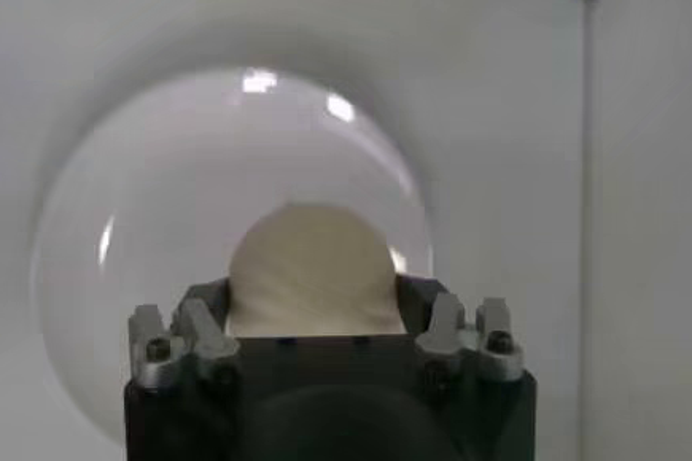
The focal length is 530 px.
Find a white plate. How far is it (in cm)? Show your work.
Position in the image: (231, 143)
Edges: (38, 316), (380, 133)
Size in the image = sqrt((380 - 38)^2 + (316 - 133)^2) = 388 px
Real size: about 29.9 cm
Distance from the camera = focal length * real size / size in the image = 530 * 29.9 / 388 = 40.8 cm
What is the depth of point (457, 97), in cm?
47.9
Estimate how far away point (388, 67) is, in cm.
46.6
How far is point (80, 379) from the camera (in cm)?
39.3
